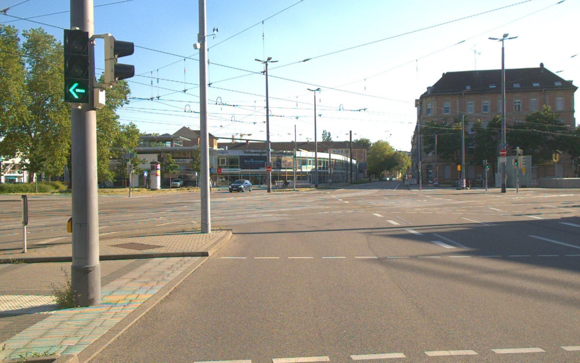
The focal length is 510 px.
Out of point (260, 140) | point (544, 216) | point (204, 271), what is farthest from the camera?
point (260, 140)

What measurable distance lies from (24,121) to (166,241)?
194 ft

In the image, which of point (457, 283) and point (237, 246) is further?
point (237, 246)

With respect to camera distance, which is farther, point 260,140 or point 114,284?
point 260,140

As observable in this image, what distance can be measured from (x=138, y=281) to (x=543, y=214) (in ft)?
65.6

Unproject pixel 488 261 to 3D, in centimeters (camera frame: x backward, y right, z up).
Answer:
(-1008, 398, -154)

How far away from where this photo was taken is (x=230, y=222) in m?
18.1

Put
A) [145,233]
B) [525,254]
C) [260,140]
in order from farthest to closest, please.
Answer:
[260,140], [145,233], [525,254]

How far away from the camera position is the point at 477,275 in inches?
338

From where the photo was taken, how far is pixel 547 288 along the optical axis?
746 cm

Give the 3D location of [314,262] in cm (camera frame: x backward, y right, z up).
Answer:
(-969, 47, -149)

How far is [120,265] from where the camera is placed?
30.1 feet

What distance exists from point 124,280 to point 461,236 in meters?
10.0

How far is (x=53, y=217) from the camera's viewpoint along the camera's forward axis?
22.5 metres

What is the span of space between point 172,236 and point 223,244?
1564 millimetres

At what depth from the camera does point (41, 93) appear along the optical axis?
6259 centimetres

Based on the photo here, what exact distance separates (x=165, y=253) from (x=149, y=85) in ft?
43.0

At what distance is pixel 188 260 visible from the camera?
9.62 m

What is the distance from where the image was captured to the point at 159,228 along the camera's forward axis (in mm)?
16212

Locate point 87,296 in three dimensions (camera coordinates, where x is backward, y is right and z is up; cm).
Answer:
(-601, -239, -129)

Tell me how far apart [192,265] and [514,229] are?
11941 millimetres

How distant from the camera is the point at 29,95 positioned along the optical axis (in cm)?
5959
